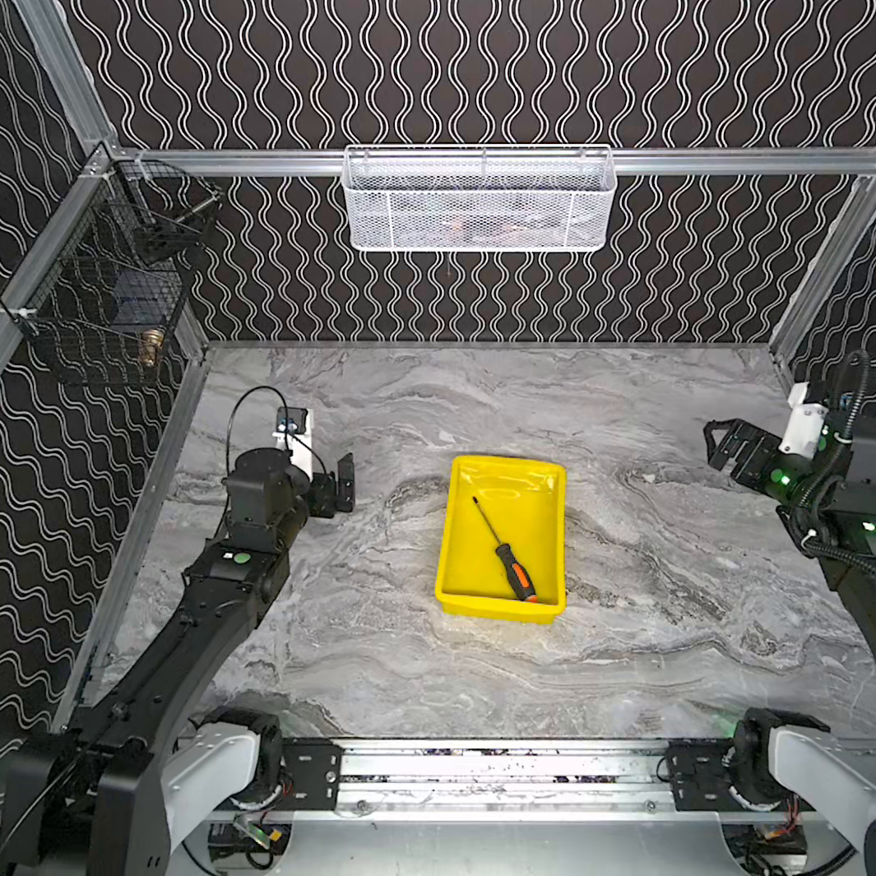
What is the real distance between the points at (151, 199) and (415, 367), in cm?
53.1
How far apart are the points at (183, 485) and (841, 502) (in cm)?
94.1
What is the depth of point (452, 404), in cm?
113.6
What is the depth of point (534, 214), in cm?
96.9
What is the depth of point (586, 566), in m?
0.942
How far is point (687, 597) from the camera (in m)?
0.908
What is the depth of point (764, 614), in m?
0.894
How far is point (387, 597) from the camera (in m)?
0.908
